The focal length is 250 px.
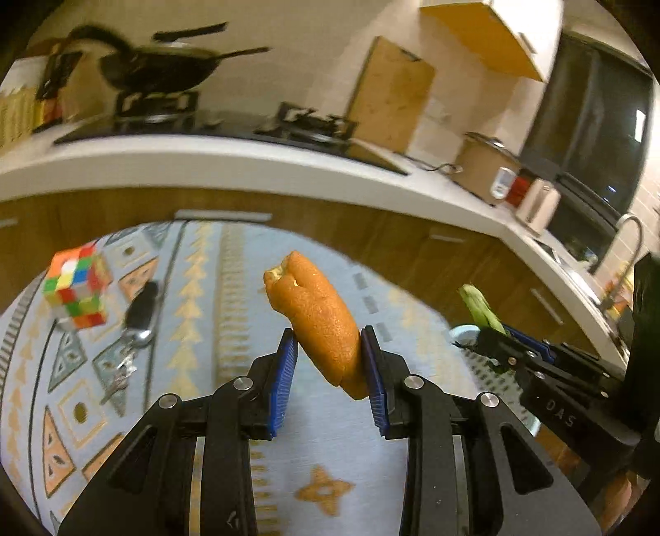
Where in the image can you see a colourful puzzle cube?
(78, 288)

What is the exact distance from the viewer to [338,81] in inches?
28.30

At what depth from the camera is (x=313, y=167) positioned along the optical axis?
1.103 ft

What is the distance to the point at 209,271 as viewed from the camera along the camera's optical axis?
0.261 meters

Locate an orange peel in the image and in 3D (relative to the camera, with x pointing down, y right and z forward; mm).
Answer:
(315, 317), at (19, -6, 109)

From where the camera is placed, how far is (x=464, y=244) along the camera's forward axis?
2.057ft

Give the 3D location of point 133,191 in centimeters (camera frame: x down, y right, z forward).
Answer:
(-11.1, -26.7, 25.6)

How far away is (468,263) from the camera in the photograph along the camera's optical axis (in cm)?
70.3

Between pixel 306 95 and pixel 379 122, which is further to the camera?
pixel 379 122

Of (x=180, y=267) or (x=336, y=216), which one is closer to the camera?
(x=180, y=267)

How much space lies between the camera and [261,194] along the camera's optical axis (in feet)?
1.129

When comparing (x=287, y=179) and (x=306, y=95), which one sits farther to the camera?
(x=306, y=95)

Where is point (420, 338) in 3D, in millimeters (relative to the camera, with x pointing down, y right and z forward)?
(77, 106, 279)

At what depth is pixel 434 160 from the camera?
1.081 meters

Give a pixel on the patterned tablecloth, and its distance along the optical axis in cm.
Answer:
(222, 288), 25.0 cm

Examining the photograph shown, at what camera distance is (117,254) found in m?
0.228

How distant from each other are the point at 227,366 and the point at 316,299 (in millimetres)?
127

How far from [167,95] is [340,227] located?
0.513m

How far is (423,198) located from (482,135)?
0.590m

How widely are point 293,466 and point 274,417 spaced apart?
5.01 inches
